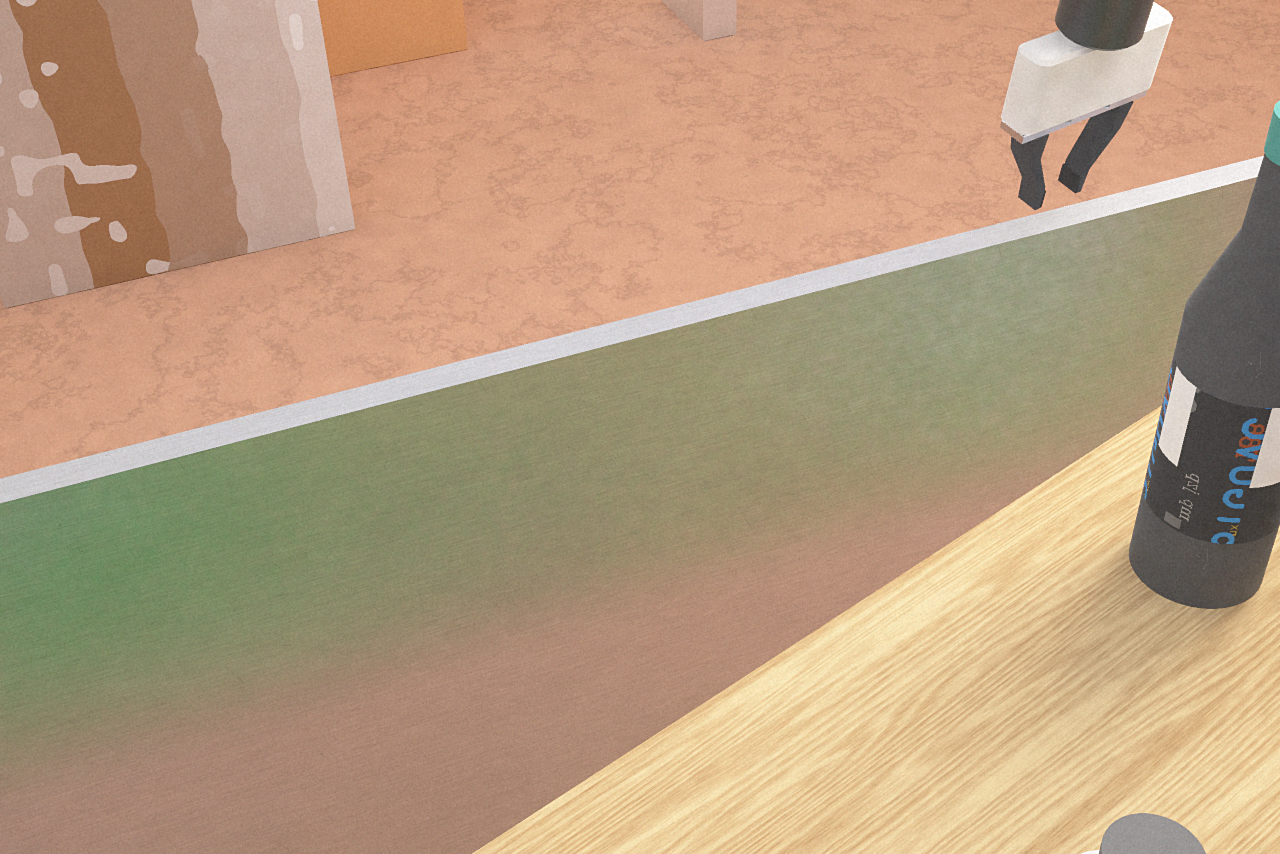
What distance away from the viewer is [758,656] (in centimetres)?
108.1

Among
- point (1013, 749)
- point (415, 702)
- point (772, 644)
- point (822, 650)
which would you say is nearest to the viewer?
point (1013, 749)

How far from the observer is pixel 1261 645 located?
68.3 cm

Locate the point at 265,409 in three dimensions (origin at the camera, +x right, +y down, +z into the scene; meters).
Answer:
(-0.589, -0.028, 2.447)

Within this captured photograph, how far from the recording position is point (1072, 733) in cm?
64.8

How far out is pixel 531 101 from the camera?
10.624 feet

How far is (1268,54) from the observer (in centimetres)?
331.1

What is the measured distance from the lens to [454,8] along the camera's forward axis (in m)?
3.367

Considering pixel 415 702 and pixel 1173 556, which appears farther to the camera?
pixel 415 702

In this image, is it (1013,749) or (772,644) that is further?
(772,644)

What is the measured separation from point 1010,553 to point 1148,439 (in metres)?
0.118

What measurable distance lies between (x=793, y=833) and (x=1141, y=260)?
534 millimetres

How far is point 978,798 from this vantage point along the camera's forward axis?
623 millimetres

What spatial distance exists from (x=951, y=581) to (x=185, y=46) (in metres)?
2.140

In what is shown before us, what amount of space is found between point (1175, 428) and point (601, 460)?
1.177ft

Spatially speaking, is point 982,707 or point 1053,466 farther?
point 1053,466

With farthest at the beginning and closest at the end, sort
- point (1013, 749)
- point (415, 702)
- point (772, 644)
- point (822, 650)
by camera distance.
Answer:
point (772, 644), point (415, 702), point (822, 650), point (1013, 749)

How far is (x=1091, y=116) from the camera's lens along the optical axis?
39.52 inches

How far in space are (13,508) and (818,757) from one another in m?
0.425

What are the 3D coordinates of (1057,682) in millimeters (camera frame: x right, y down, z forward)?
(180, 110, 669)

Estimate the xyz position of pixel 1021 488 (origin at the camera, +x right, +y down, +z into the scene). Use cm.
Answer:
(26.6, 4.3, 108.5)

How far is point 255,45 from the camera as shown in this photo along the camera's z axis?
2.583 meters

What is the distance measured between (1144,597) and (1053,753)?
106mm
